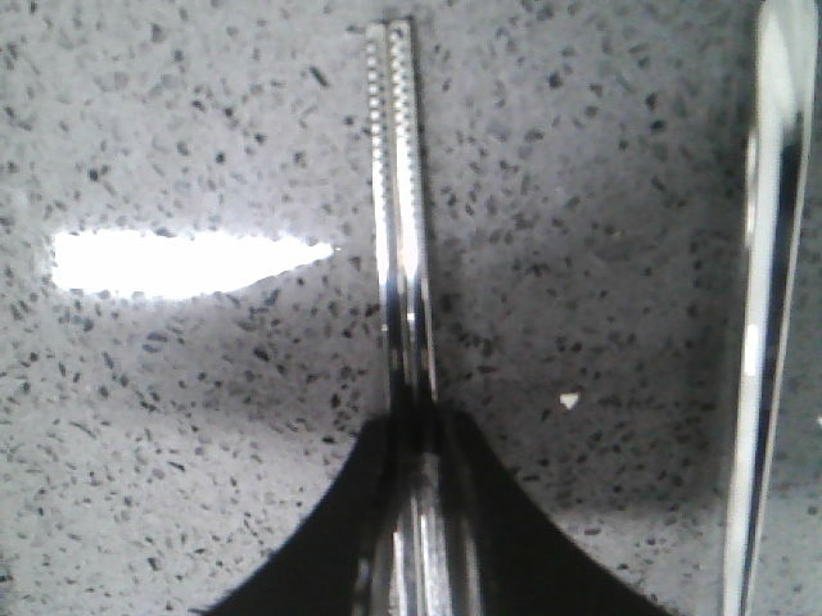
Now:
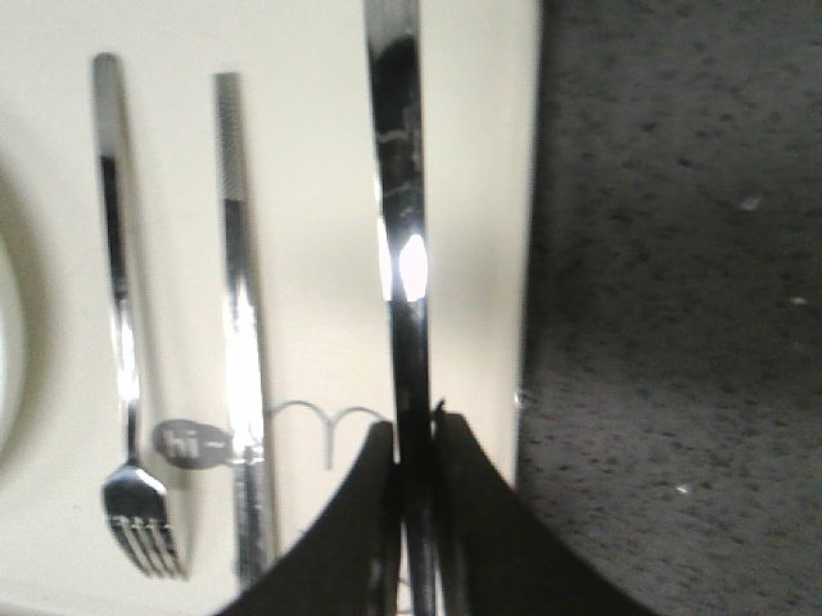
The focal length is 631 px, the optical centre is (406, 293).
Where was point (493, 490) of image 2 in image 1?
on the gripper
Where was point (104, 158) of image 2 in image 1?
out of view
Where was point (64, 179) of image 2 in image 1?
out of view
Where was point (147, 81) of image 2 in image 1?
out of view
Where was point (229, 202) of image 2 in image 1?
out of view
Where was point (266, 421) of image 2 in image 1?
out of view
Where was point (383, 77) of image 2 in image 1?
moved
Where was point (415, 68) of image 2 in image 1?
moved
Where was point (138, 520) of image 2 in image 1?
out of view
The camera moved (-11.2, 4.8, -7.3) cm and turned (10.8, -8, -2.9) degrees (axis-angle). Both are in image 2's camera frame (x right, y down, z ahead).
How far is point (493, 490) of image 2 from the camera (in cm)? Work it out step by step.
Same point in image 1: it moves with the camera, so can't triangulate
Depth ≈ 8.7 cm
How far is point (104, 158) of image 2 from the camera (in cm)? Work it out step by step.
Same point in image 1: out of view, so can't triangulate
Depth ≈ 21.9 cm
